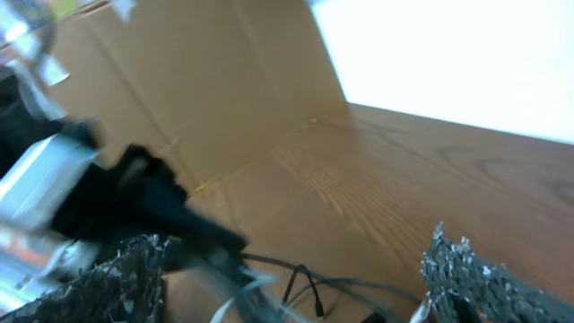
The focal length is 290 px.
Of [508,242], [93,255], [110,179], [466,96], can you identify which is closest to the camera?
[93,255]

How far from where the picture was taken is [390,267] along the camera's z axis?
424mm

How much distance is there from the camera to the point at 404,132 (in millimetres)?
724

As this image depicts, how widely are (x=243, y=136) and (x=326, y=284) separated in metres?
0.637

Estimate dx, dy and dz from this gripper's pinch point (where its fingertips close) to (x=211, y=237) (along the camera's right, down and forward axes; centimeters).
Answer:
(-4.7, 1.5, 9.2)

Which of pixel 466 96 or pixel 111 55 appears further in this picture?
pixel 111 55

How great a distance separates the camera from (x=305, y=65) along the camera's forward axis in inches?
39.01

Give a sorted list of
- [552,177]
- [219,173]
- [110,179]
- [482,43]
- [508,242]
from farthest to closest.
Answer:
[219,173], [482,43], [552,177], [508,242], [110,179]

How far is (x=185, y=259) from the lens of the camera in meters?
0.178

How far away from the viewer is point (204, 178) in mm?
984

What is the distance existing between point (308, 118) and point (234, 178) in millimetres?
340

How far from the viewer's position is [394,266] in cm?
42.3

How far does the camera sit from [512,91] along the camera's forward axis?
1.672ft

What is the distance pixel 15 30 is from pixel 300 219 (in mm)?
848

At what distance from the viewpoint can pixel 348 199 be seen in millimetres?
600

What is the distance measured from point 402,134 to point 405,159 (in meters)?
0.117

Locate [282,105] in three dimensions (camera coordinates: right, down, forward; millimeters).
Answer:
(-4, -187, 1003)

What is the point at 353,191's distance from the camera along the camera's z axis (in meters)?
0.616

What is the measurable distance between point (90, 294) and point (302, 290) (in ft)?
1.447

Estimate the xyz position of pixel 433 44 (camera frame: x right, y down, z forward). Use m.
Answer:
(0.315, -0.244, 0.610)

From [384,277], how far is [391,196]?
17.7 cm

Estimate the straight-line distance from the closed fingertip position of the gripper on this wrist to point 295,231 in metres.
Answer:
0.508

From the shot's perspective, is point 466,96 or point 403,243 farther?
point 466,96

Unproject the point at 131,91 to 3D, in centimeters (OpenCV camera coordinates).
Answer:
(-44.4, -20.0, 84.1)

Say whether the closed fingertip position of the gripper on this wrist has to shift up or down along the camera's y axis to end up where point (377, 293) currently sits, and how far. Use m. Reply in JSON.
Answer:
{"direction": "down", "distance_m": 0.150}

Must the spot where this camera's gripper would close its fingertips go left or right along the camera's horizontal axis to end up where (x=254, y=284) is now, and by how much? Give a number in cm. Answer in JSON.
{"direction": "left", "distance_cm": 2.0}

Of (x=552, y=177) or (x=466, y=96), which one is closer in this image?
(x=552, y=177)
